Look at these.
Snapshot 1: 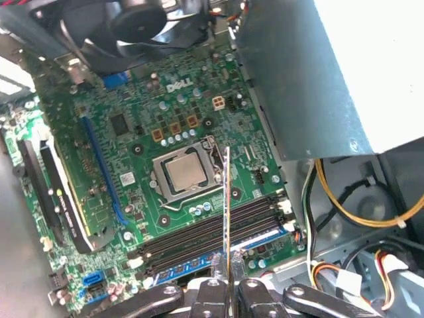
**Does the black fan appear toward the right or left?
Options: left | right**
left

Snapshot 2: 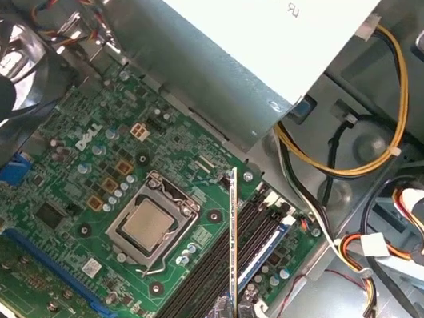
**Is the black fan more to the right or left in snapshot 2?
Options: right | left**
left

